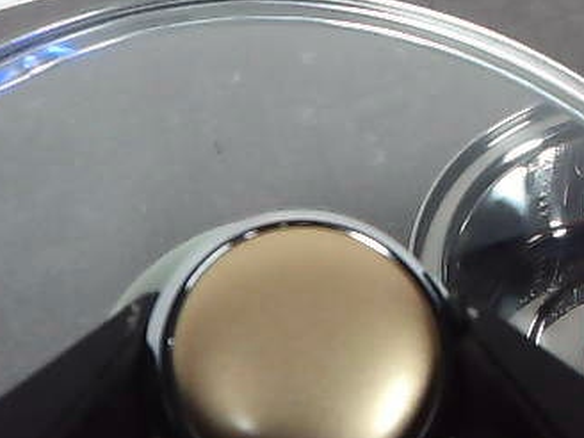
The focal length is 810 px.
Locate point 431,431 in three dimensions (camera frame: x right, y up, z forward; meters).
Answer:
(0.017, -0.026, 0.103)

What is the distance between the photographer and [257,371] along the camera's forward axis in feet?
0.338

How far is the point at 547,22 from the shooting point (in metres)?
0.652

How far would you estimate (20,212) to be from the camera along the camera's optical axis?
0.559m

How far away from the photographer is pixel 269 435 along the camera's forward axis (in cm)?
10.0

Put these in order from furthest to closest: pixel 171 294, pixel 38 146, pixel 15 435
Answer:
pixel 38 146 → pixel 171 294 → pixel 15 435

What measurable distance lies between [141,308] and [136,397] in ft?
0.049

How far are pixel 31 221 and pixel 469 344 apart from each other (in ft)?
1.610

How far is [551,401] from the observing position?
93 mm

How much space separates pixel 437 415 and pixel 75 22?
124 millimetres

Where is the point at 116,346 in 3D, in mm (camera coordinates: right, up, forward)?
(-23, -17, 110)

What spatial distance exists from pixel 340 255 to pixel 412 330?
1.4cm

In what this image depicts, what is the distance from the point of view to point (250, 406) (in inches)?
3.99

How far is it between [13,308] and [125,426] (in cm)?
47.0

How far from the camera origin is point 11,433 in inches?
3.49

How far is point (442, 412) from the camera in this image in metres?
0.106

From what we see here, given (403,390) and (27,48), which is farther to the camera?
(27,48)

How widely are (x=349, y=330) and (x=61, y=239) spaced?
47.4 cm

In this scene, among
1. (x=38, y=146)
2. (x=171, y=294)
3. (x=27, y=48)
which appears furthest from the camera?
(x=38, y=146)

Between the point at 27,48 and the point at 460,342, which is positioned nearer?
the point at 460,342

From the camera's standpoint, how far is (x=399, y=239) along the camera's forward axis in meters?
0.361

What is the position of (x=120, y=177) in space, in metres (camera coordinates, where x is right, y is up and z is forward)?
(-0.116, 0.029, 0.548)

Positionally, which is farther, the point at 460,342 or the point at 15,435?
the point at 460,342
